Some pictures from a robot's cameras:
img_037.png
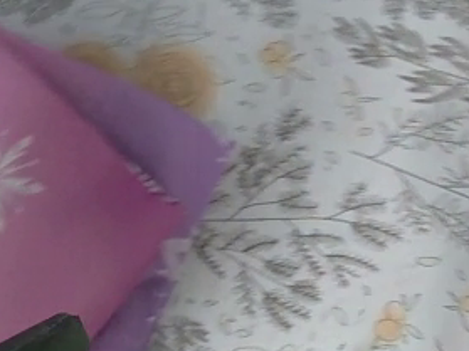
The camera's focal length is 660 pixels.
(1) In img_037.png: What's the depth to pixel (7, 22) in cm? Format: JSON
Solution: {"answer_cm": 32.7}
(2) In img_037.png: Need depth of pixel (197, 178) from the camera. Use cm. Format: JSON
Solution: {"answer_cm": 29.9}
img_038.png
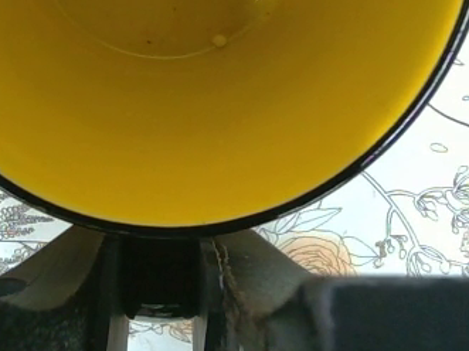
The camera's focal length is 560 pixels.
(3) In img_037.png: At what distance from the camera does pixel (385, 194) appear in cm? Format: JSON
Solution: {"answer_cm": 31.3}
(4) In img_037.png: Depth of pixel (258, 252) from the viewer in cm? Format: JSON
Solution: {"answer_cm": 31.0}
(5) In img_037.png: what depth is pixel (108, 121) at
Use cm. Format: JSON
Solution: {"answer_cm": 30.2}
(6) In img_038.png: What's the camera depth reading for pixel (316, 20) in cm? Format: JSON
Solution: {"answer_cm": 11.7}
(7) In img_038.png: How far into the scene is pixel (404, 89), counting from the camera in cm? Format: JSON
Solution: {"answer_cm": 8.5}
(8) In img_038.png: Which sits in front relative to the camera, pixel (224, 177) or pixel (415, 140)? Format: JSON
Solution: {"answer": "pixel (224, 177)"}
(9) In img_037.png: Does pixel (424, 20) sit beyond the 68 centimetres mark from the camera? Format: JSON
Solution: {"answer": false}
